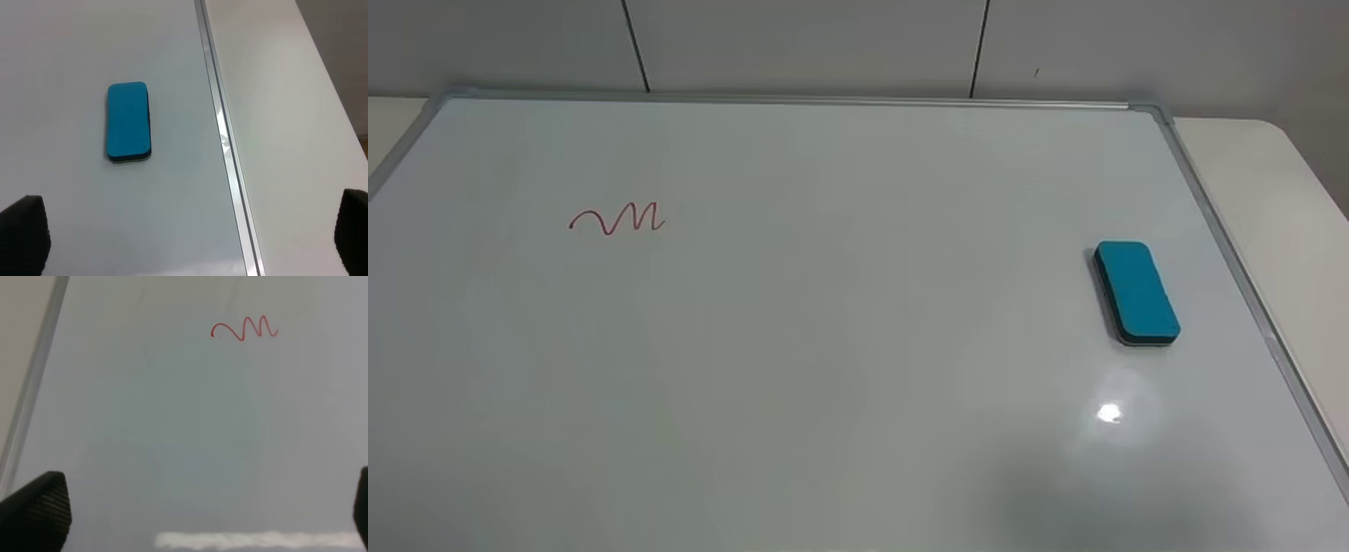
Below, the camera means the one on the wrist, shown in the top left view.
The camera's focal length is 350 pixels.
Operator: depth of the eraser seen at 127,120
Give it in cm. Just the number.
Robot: 42.7
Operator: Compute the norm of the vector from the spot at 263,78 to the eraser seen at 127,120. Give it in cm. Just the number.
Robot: 20.4
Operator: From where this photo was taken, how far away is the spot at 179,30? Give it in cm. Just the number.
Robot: 56.5
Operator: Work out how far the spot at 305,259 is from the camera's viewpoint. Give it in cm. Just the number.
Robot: 34.1
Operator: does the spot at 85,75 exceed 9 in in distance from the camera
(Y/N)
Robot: Y
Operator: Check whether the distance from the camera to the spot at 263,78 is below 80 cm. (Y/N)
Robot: Y
